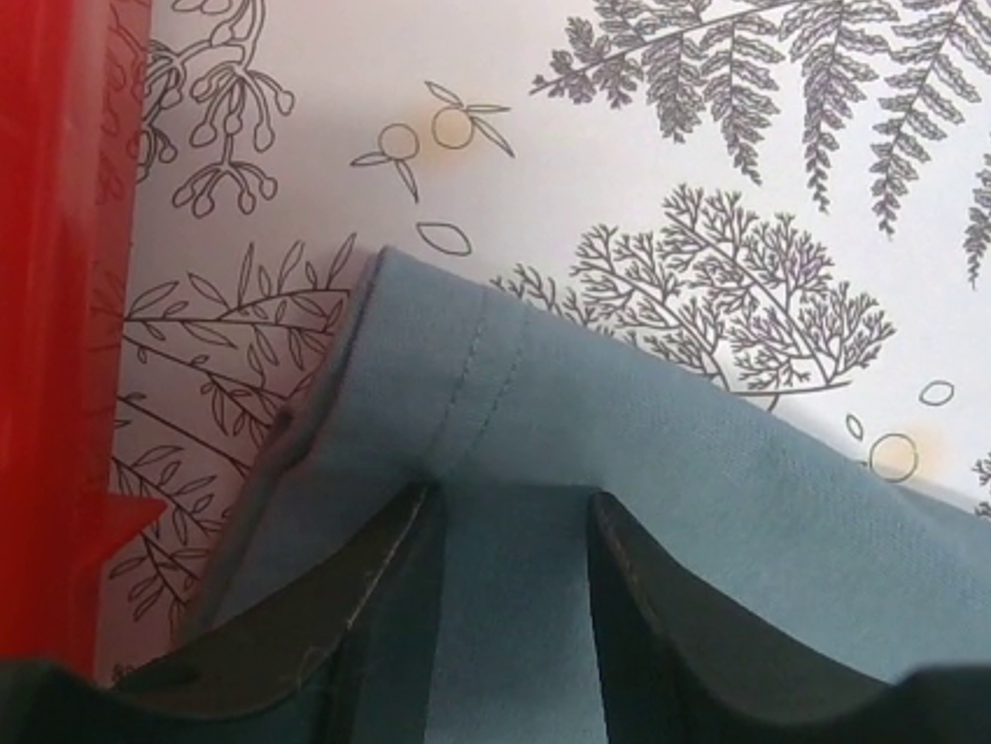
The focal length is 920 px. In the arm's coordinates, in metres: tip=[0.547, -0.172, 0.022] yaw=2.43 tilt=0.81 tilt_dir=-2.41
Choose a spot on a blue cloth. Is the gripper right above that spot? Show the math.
Blue cloth: pixel (453, 385)
Where the gripper would land: (507, 510)
Gap right in the picture ~ -0.008 m
Gap up in the picture ~ 0.020 m
Picture right, in the arm's axes = (cos(yaw), sin(yaw)) = (cos(2.43), sin(2.43)) = (-0.757, 0.653)
Picture up, in the arm's axes = (-sin(yaw), cos(yaw)) = (-0.653, -0.757)
Move = gap right * picture right + gap up * picture up = -0.008 * (-0.757, 0.653) + 0.020 * (-0.653, -0.757) = (-0.007, -0.020) m
Goal = tip + move = (0.547, -0.172) + (-0.007, -0.020) = (0.540, -0.192) m
Length of the move = sqrt((-0.007)**2 + (-0.020)**2) = 0.021 m
Lined up (within 0.02 m)? 0.021 >= 0.02, so no
